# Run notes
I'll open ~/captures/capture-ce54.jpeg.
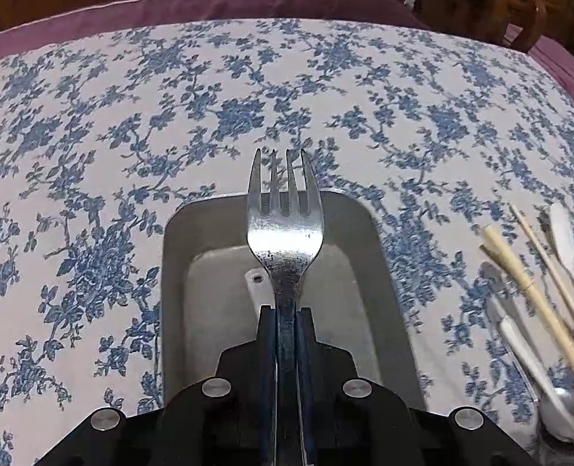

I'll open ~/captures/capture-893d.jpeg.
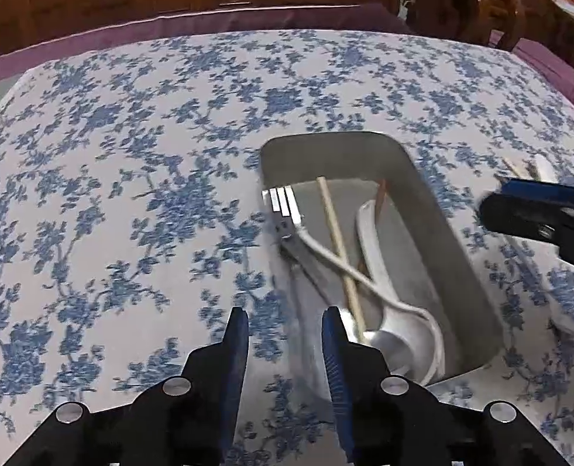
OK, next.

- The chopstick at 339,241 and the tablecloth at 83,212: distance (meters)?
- 0.234 m.
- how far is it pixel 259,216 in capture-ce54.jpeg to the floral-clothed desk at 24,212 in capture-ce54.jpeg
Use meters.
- 0.258 m.
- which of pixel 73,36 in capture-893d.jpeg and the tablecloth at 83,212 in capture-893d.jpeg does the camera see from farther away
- Pixel 73,36 in capture-893d.jpeg.
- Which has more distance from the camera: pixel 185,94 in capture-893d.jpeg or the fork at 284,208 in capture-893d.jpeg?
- Pixel 185,94 in capture-893d.jpeg.
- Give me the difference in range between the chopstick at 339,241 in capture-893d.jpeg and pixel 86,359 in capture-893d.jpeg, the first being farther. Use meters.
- 0.062 m.
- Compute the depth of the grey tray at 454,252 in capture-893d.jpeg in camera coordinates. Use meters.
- 0.227 m.
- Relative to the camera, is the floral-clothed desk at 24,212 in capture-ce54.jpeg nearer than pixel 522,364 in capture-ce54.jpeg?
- No.
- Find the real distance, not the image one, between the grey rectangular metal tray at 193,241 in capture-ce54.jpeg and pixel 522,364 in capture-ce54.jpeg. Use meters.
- 0.251 m.
